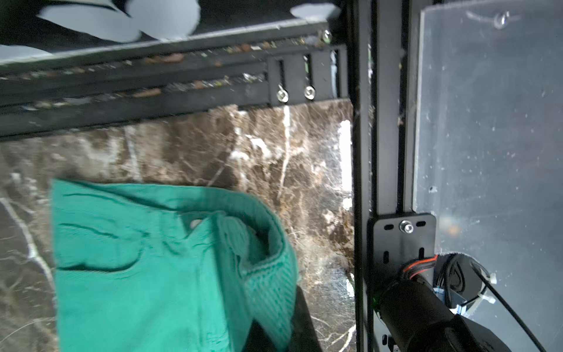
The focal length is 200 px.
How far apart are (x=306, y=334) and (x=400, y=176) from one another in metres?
0.199

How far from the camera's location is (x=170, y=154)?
20.9cm

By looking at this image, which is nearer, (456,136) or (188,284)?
(456,136)

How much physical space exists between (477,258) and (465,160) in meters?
0.114

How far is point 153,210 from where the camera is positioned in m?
0.212

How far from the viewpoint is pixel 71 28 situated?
0.187m

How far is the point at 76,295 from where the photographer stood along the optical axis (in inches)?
9.22

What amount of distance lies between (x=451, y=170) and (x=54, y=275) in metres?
0.477

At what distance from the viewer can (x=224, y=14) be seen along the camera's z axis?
0.200m

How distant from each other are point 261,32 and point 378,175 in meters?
0.198

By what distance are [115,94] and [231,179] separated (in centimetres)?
15.6

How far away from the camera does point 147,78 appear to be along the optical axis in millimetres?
218

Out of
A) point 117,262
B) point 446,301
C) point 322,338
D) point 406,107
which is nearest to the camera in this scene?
point 446,301

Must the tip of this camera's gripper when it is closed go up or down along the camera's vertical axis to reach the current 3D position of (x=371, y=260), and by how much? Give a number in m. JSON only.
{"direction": "down", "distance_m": 0.036}

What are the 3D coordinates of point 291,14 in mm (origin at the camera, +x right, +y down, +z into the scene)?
(15, -165, 213)

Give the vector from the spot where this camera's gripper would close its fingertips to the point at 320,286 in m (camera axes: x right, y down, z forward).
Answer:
(0.051, 0.073, 0.149)

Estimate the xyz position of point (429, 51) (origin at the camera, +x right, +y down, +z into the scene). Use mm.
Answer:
(142, -112, 185)

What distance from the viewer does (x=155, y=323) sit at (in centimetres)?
23.7

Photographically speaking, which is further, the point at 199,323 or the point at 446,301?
the point at 199,323

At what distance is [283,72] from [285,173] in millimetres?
101

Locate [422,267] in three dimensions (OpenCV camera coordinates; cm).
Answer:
(15.4, 8.8, 21.0)

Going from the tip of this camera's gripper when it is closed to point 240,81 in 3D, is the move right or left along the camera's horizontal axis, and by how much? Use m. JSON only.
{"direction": "left", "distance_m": 0.042}

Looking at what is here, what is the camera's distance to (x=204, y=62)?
0.726ft

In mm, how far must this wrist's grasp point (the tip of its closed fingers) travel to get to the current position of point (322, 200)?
136

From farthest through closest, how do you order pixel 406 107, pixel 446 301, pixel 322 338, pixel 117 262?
pixel 322 338 > pixel 117 262 > pixel 406 107 > pixel 446 301

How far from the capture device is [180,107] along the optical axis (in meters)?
0.216
